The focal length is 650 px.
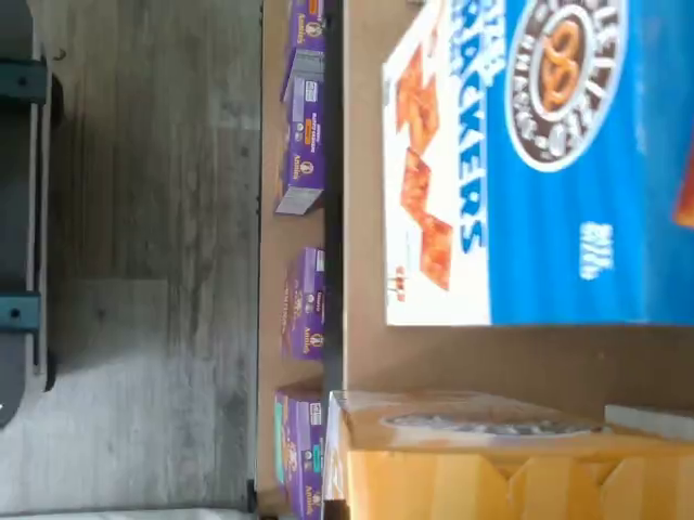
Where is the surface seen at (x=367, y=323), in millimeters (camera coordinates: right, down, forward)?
(6, 27, 342)

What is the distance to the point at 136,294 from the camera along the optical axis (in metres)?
1.009

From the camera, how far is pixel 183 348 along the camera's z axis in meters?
1.016

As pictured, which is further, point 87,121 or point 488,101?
point 87,121

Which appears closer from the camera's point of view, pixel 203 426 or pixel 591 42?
pixel 591 42

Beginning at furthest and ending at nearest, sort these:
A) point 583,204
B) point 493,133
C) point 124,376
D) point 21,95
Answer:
1. point 124,376
2. point 21,95
3. point 493,133
4. point 583,204

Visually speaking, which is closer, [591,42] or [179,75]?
[591,42]

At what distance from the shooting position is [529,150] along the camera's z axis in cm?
19.1

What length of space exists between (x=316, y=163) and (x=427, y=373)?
504 mm

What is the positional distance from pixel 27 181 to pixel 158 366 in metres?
0.398

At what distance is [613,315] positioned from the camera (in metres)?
0.149

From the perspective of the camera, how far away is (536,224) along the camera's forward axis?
0.186 m

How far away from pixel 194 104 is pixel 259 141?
0.133 m

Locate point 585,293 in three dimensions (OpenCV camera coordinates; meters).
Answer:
(0.056, 0.005, 0.161)

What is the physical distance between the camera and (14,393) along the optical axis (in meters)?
0.655

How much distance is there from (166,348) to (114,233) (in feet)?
0.638

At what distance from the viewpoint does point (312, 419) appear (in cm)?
77.9

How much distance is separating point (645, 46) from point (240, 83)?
3.287 feet

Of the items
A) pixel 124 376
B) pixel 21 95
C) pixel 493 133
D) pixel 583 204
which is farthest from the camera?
pixel 124 376

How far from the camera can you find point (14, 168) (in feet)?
2.255

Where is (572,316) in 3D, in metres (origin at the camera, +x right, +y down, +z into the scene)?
(0.055, 0.011, 0.166)

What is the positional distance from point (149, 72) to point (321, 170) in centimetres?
42.4

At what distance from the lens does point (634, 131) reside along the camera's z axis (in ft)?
0.475
